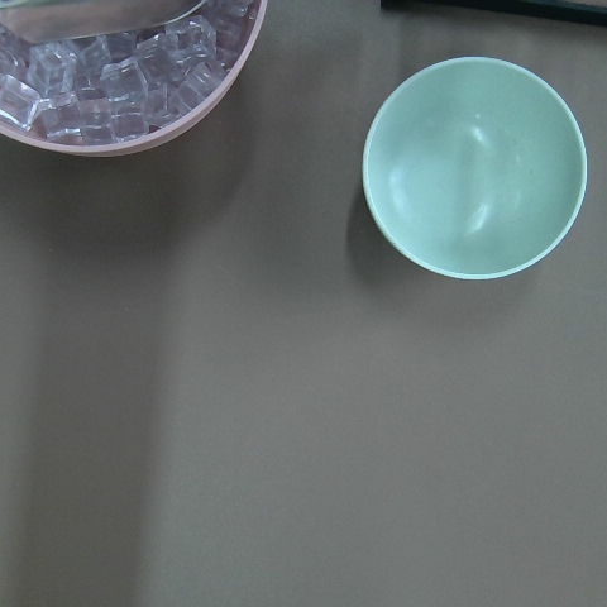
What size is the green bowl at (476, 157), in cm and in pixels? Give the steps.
Real span ≈ 13.5 cm
Edge pixels: (363, 168), (586, 168)
Span in pixels = 586 − 363 = 223 px
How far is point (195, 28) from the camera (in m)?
0.348
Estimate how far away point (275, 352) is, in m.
0.410
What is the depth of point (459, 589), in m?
0.408
